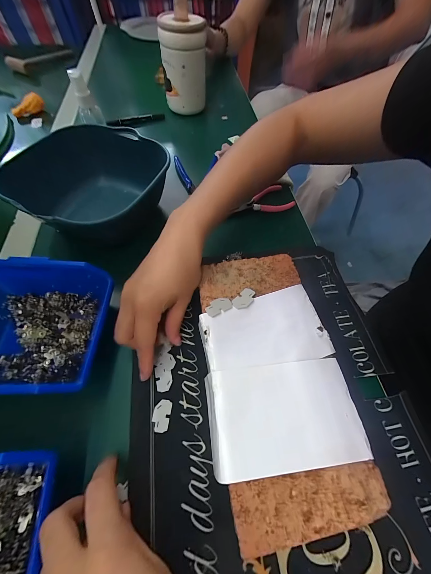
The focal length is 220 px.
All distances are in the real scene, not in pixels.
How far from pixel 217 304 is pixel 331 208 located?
1.348m

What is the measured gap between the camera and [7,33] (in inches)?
46.00

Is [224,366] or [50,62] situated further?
[50,62]

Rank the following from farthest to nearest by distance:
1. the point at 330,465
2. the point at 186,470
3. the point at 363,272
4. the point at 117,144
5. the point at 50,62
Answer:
the point at 363,272 → the point at 50,62 → the point at 117,144 → the point at 186,470 → the point at 330,465

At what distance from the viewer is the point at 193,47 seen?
424 millimetres

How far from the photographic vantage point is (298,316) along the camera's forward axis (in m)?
0.219

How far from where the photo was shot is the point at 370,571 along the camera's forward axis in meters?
0.170

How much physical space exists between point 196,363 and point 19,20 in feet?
6.369

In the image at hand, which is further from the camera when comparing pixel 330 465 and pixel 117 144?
pixel 117 144

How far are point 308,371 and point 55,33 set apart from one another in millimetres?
2014

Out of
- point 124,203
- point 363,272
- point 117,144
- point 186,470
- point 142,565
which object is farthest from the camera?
point 363,272

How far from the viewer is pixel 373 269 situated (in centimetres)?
129.2

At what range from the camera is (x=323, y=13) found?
713 mm

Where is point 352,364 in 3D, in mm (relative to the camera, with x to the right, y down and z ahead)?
(151, 86, 245)

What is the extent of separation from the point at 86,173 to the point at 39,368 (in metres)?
0.267

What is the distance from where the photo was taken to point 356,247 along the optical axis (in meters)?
1.334

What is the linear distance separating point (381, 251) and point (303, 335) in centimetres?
143.6

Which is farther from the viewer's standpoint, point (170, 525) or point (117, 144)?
point (117, 144)

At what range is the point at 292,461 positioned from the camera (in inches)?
6.46

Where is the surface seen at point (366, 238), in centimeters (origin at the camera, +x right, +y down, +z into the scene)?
(90.8, -29.5, 132.8)

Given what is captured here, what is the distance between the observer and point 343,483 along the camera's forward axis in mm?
160

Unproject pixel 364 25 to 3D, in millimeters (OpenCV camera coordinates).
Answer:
(458, -802, 668)

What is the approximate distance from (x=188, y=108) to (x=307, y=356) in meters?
0.592
